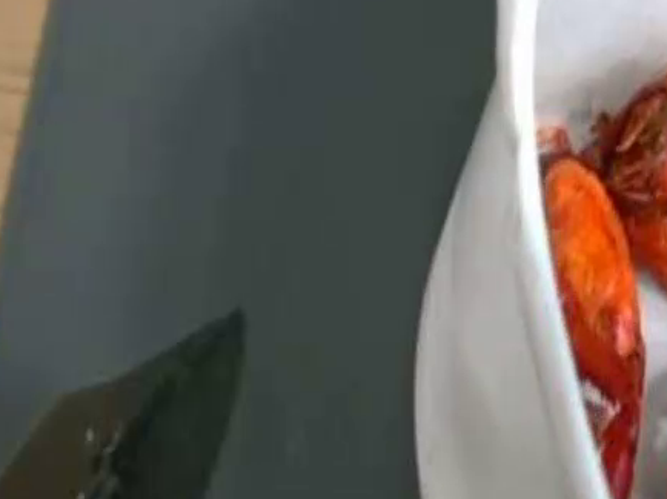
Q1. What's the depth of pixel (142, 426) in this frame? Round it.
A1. 10cm

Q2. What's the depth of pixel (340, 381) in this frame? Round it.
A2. 21cm

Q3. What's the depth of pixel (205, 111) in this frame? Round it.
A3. 22cm

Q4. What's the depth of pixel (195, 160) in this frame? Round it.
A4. 22cm

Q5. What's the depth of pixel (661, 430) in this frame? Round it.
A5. 20cm

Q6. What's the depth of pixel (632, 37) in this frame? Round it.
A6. 22cm

